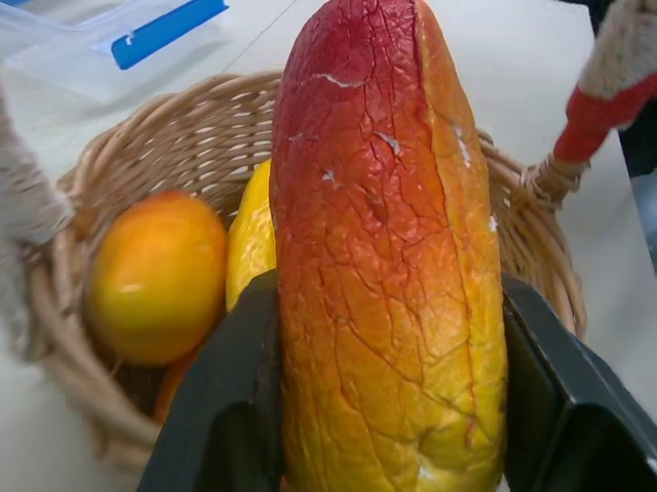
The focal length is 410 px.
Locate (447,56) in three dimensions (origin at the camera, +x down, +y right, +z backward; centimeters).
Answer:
(-3.6, 2.3, -7.6)

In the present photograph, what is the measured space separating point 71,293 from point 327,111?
0.102 metres

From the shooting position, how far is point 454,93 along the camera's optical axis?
0.241 feet

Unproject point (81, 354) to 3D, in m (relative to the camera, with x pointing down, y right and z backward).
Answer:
(0.030, -0.069, -0.112)

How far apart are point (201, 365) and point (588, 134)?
146 millimetres

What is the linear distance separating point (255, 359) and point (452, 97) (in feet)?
0.185

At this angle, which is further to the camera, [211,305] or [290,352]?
[211,305]

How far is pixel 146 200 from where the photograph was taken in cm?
16.8

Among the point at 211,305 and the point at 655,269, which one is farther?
the point at 655,269

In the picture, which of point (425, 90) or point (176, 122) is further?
point (176, 122)

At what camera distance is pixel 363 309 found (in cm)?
6.1

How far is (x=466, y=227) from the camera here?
6.4 centimetres

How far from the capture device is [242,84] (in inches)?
7.62

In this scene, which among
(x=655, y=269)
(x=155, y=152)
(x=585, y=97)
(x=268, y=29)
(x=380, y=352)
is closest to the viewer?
(x=380, y=352)

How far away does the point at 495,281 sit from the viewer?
2.59 inches

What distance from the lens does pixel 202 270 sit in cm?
15.7

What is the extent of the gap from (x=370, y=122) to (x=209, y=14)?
1.359ft

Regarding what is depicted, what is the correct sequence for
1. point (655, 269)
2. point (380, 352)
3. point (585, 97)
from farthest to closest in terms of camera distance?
point (655, 269) > point (585, 97) > point (380, 352)

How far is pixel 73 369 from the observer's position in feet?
0.366

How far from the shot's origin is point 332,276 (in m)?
0.064

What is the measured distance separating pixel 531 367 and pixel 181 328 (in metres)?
0.125

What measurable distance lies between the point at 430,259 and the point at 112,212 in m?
0.146

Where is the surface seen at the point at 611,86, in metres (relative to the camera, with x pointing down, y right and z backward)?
(-0.048, 0.084, -0.119)
